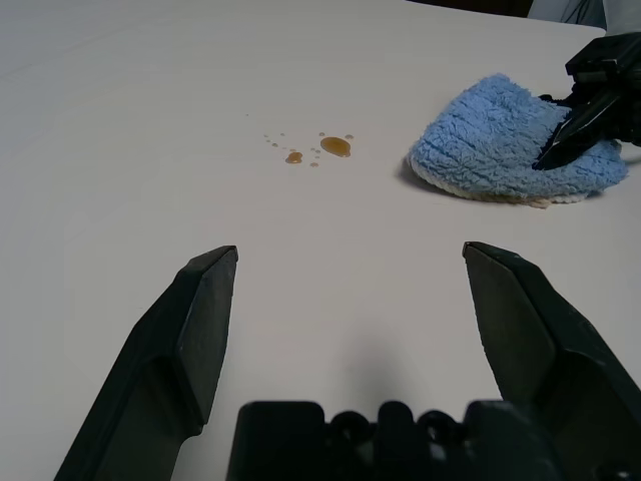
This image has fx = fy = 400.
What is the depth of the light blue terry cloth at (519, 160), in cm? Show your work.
Real size ≈ 8.3 cm
Edges: (498, 201), (549, 102)
Size in the image = √((549 − 498)² + (201 − 102)²) = 111 px
Distance from the camera = focal length × real size ÷ size in the image = 400 × 8.3 ÷ 111 = 29.9 cm
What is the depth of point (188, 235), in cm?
24.1
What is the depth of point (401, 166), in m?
0.320
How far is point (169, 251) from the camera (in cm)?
23.1
